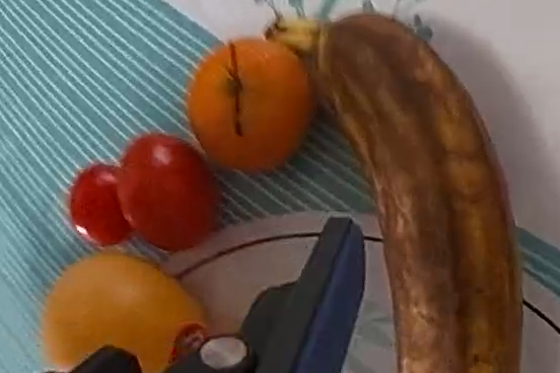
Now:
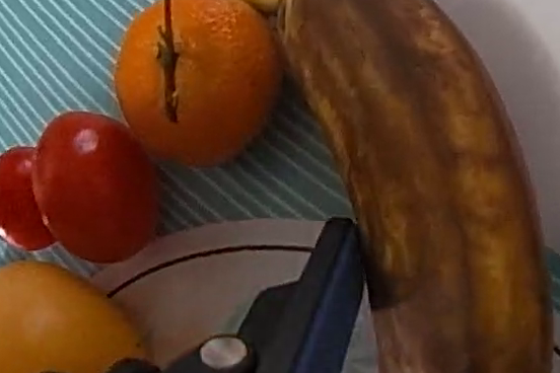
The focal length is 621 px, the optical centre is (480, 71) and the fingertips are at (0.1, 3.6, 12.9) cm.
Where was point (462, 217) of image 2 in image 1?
[450, 195]
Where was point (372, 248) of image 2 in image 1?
[388, 222]
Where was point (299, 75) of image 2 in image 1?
[330, 101]
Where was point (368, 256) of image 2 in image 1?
[385, 229]
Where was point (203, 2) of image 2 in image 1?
[258, 48]
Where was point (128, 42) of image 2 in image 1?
[197, 78]
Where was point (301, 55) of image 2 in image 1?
[332, 86]
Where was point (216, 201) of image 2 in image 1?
[263, 200]
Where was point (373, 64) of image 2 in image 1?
[386, 91]
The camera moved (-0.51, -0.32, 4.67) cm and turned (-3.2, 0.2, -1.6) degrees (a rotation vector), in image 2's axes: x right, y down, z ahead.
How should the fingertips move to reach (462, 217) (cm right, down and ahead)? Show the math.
In image 1: (450, 195)
Lens distortion: small
Without the rotation = (450, 195) rotated by (3.2, -0.2, 1.6) degrees = (445, 158)
Disparity in y = 158 - 217 = -59 px
Pixels from centre = 158 - 71 = 87 px
Depth = (focal length * move down - pixels from centre * move ahead) / disparity = (621 * (-0.32) - 87 * 4.67) / (-59) = (-198.72 - 406.29) / (-59) = -605.01 / (-59) = 10.3 cm
Right of the camera = (x - centre x) * depth / focal length = (462 - 480) * 10.3 / 621 = -0.3 cm
Down from the camera = (y - centre y) * depth / focal length = (217 - 71) * 10.3 / 621 = 2.4 cm
Offset = (right, down, depth) - fingertips = (-0.3, 2.4, 10.3) - (0.1, 3.6, 12.9) = (-0.4, -1.2, -2.6) cm
Would closing now pinch that exact spot? no
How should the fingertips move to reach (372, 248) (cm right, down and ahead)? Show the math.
In image 1: (388, 222)
Lens distortion: small
Without the rotation = (388, 222) rotated by (3.2, -0.2, 1.6) degrees = (383, 183)
Disparity in y = 183 - 248 = -65 px
Pixels from centre = 183 - 71 = 112 px
Depth = (focal length * move down - pixels from centre * move ahead) / disparity = (621 * (-0.32) - 112 * 4.67) / (-65) = (-198.72 - 523.04) / (-65) = -721.76 / (-65) = 11.1 cm
Right of the camera ~ -2.0 cm
Down from the camera ~ 3.3 cm
Offset = (right, down, depth) - fingertips = (-2.0, 3.3, 11.1) - (0.1, 3.6, 12.9) = (-2.1, -0.3, -1.8) cm
Would closing now pinch that exact spot? maybe
